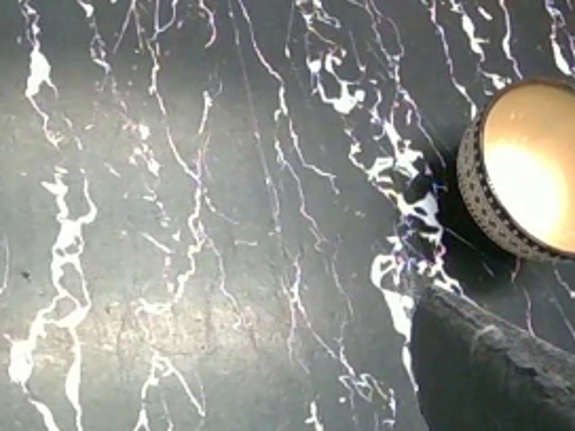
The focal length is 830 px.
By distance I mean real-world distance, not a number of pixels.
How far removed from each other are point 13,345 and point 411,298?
23.1 cm

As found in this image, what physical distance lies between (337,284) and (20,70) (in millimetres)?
217

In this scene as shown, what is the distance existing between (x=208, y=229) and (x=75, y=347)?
10.0 cm

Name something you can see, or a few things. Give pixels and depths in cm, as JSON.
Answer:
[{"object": "gold bowl", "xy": [552, 172], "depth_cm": 54.1}]

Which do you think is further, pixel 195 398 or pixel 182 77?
pixel 182 77

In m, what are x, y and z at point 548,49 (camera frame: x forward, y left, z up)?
(0.611, -0.182, 0.118)

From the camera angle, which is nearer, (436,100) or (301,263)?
(301,263)

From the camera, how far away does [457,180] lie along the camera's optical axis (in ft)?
1.671

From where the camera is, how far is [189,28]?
50.0 cm

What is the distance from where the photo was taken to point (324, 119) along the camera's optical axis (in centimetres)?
51.8

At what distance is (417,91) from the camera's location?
0.552 m

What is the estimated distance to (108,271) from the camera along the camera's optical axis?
43.5 centimetres

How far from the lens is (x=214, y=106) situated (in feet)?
1.608

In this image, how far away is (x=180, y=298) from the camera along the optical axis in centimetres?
44.7

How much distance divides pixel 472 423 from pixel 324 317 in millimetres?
354

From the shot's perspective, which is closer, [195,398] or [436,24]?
[195,398]

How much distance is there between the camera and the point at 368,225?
508mm

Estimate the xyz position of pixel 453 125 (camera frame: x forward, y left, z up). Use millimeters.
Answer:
(556, -106, 59)
